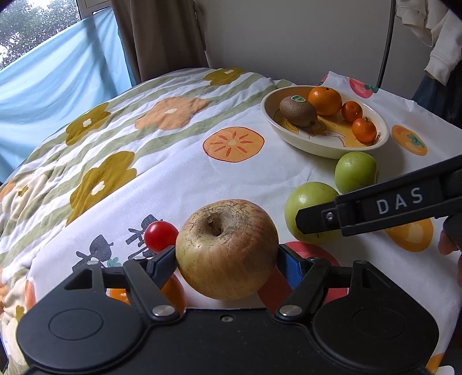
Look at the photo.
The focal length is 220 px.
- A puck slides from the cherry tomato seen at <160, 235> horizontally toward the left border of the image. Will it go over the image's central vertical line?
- No
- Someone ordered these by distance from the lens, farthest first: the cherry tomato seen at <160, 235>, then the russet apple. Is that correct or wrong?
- Correct
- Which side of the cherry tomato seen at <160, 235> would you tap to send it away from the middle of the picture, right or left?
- Right
